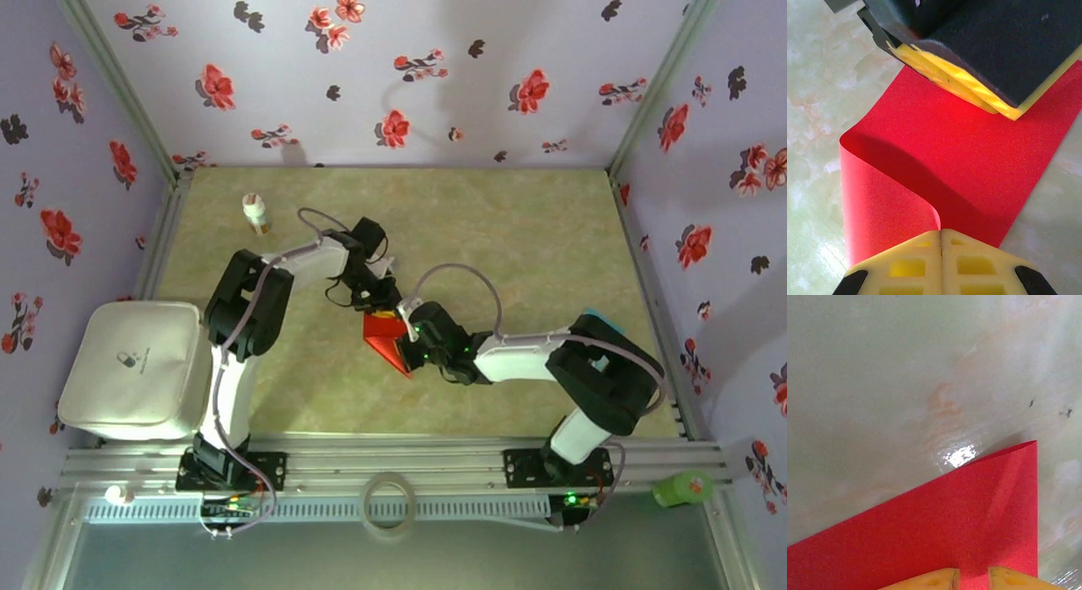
Prompt: What's the fingertip-to-target distance if the target is the flat red sheet at (916, 523) (centimetres)? Roughly is fine.
Response: 3 cm.

